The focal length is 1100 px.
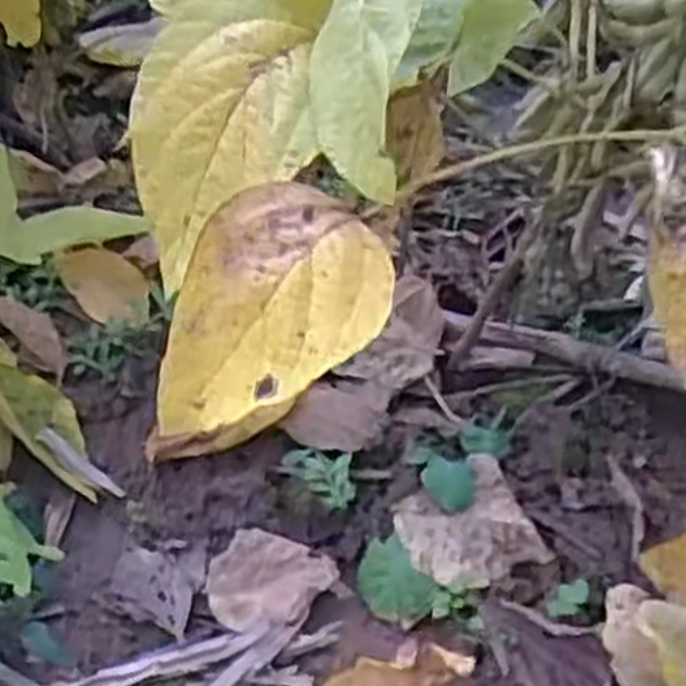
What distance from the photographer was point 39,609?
0.634 meters

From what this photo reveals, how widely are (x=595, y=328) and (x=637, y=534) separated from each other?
0.251 metres

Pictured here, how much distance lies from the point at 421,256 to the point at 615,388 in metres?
0.197

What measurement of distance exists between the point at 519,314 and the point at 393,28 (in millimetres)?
495

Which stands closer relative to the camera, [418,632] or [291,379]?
[291,379]

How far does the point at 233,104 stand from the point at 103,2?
0.833 m

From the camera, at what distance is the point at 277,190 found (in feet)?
1.427

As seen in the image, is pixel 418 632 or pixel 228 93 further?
pixel 418 632

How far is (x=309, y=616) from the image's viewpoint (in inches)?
25.89

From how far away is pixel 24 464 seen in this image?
2.321ft

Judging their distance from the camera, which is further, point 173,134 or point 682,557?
point 682,557

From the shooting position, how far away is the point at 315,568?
2.159 feet

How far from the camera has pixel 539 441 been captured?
29.04 inches

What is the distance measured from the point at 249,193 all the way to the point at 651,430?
16.37 inches

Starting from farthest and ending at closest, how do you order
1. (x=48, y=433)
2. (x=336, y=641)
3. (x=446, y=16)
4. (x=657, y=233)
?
(x=48, y=433), (x=336, y=641), (x=446, y=16), (x=657, y=233)

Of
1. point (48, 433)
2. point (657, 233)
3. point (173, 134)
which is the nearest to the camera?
point (657, 233)

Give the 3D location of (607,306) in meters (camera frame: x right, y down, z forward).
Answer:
(0.199, -0.028, 0.848)

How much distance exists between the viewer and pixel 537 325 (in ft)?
2.829

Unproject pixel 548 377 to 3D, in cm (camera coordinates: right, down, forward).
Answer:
(14.8, 2.5, 80.8)

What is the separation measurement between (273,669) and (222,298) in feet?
0.869

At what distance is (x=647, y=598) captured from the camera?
2.042ft

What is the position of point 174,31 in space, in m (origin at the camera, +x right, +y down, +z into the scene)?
(-0.074, -0.137, 0.477)

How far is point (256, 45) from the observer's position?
1.516ft
